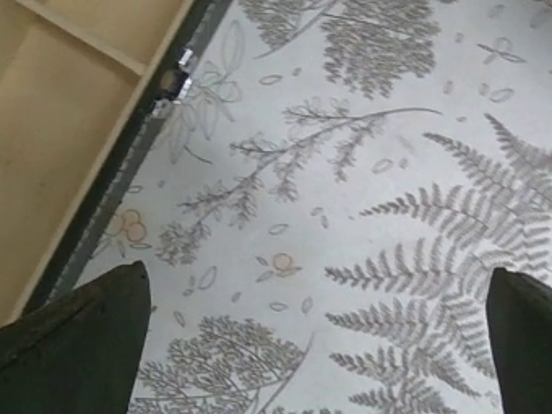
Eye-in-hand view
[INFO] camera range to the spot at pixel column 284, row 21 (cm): 29
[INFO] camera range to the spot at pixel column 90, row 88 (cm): 29
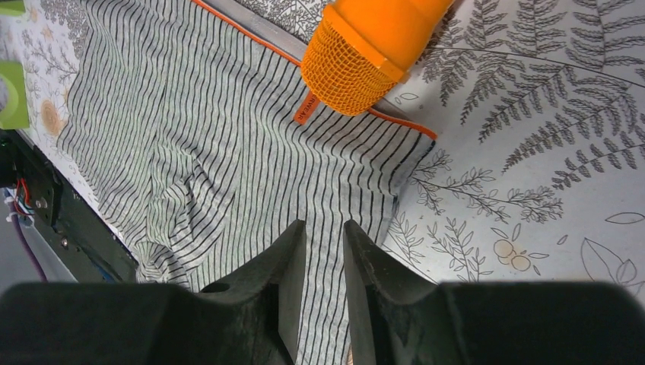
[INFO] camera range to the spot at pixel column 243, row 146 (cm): 24
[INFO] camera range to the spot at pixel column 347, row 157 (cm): 20
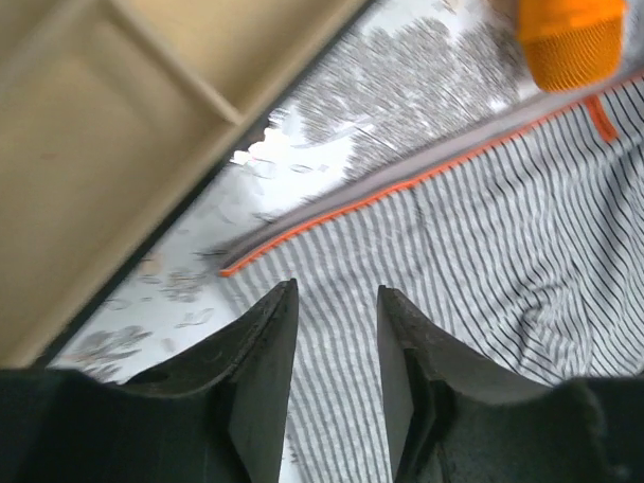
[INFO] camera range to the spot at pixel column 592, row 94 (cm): 27
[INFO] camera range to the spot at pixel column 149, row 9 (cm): 18
